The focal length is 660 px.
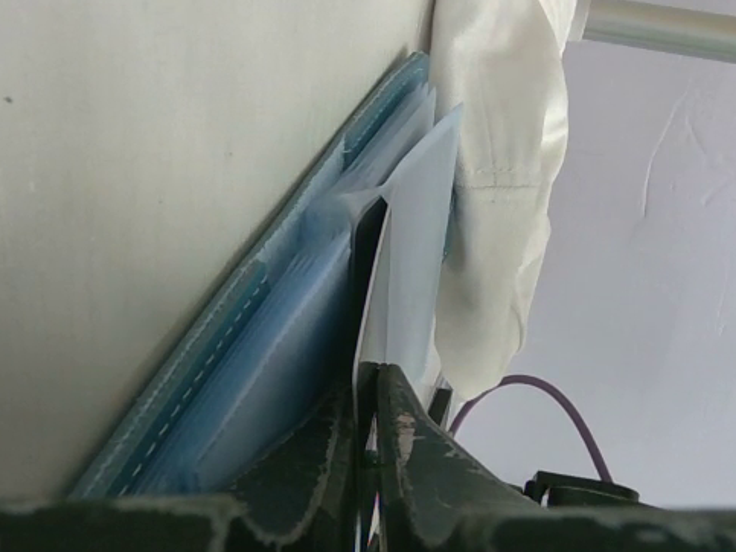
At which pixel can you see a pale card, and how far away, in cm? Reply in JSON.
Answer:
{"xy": [422, 232], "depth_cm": 18.0}

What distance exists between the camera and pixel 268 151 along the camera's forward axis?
106mm

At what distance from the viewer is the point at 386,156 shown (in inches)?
6.08

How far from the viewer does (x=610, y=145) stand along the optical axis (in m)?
0.58

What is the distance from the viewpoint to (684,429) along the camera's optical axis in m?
0.65

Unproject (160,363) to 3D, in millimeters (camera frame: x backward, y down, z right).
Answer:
(-85, 11, -27)

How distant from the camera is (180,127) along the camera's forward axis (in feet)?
0.26

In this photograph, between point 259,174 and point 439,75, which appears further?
point 439,75

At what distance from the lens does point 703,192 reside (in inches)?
22.41

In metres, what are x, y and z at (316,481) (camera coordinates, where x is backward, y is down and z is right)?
(-0.082, 0.026, -0.007)

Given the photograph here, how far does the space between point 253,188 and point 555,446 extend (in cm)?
66.0

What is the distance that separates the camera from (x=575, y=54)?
0.56 meters

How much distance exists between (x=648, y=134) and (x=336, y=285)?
524 millimetres

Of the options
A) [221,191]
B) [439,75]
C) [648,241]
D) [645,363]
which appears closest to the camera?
[221,191]

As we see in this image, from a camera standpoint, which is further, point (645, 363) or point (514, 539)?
point (645, 363)

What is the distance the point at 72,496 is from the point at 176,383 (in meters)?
0.02

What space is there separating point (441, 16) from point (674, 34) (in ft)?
0.74

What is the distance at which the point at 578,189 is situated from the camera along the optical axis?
1.968ft
